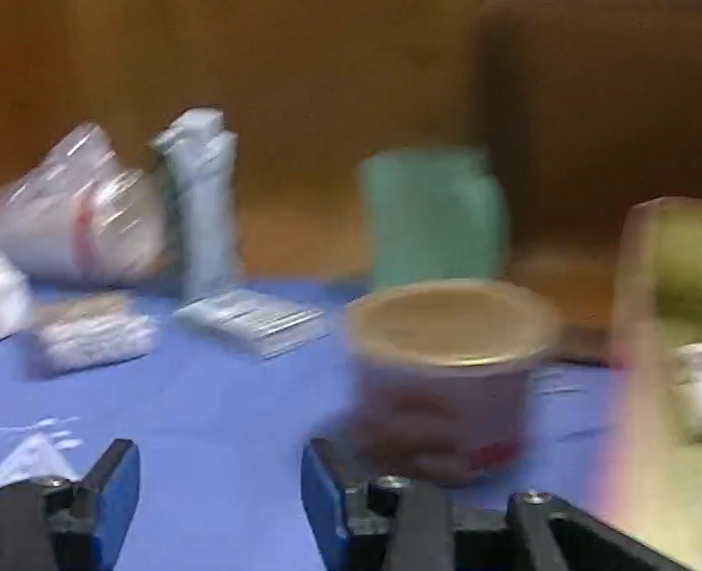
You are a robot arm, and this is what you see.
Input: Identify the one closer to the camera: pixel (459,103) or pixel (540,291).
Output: pixel (540,291)
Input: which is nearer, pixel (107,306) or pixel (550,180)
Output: pixel (107,306)
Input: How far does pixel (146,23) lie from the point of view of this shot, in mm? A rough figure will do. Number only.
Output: 506
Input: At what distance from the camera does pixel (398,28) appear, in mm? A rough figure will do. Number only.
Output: 479
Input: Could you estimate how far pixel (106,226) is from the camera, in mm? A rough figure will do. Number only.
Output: 455
